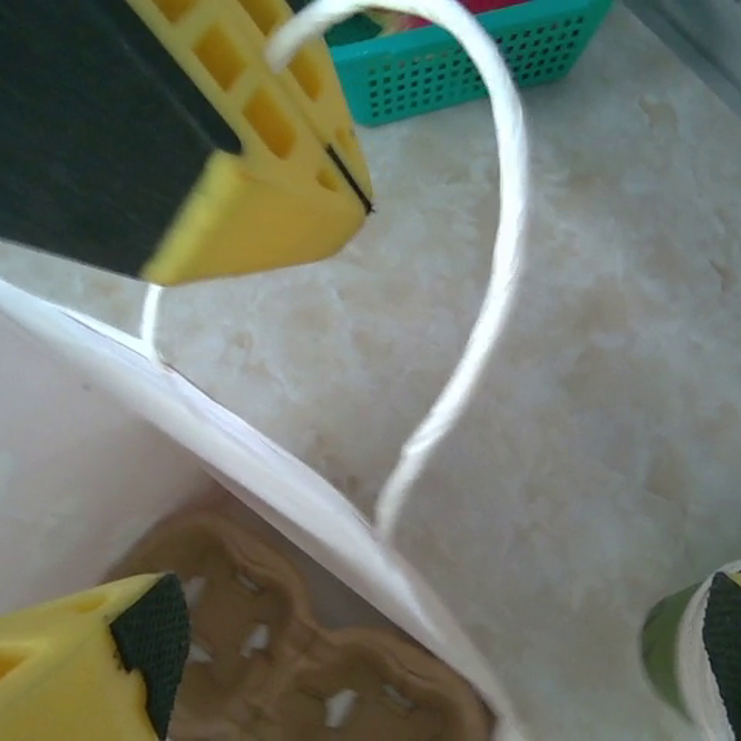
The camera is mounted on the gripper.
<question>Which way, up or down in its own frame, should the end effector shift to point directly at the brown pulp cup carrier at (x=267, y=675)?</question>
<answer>Down</answer>
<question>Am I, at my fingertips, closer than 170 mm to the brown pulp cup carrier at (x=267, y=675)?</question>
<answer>No</answer>
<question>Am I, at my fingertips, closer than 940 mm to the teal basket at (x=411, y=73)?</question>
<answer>Yes</answer>
